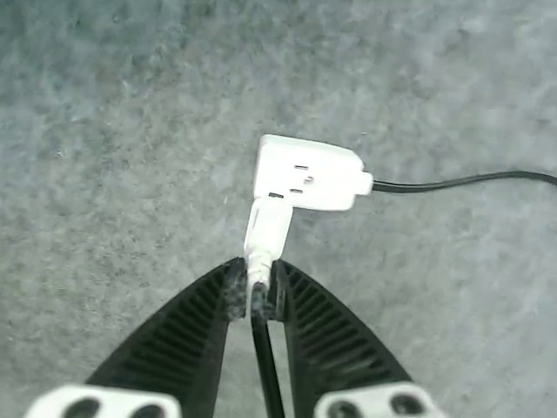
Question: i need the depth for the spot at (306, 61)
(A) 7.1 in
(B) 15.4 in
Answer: (A)

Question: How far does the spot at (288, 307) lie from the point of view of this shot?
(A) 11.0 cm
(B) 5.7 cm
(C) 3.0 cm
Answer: (A)

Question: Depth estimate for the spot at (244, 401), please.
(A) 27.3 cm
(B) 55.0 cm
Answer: (A)

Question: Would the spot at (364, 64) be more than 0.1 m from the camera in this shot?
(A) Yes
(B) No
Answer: (A)

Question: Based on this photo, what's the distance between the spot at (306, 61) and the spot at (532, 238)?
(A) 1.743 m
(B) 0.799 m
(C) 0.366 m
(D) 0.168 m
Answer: (D)

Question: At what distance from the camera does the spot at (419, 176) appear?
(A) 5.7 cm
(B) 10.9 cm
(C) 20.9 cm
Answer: (C)

